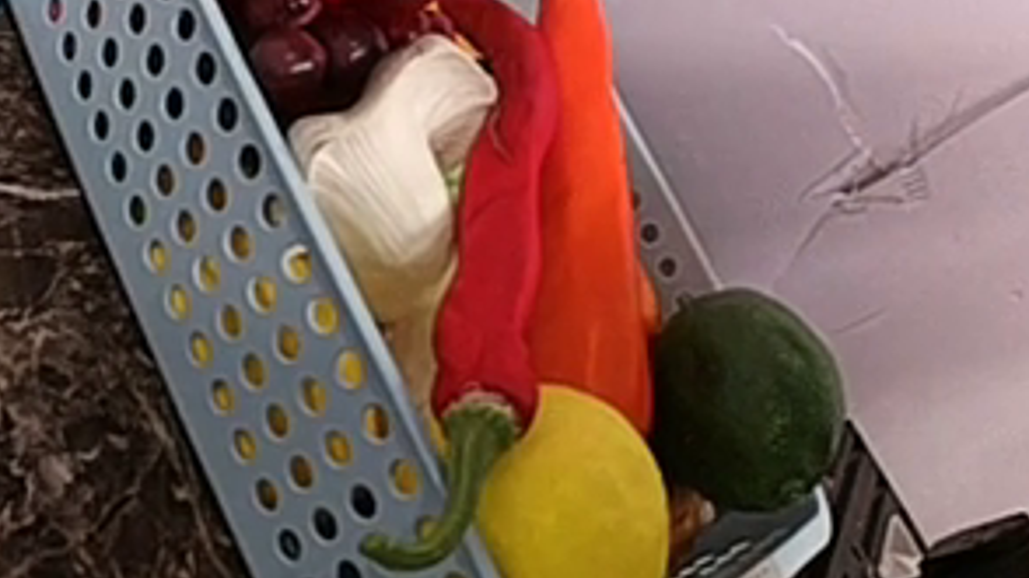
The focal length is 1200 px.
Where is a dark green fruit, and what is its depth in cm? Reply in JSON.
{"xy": [750, 394], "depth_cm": 37.2}
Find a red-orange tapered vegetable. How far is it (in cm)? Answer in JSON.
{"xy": [596, 173], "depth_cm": 36.6}
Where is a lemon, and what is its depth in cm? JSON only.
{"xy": [579, 516], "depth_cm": 28.5}
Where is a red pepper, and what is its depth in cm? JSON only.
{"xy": [509, 246], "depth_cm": 30.3}
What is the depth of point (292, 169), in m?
0.287
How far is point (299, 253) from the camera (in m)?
0.297
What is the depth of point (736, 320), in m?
0.384
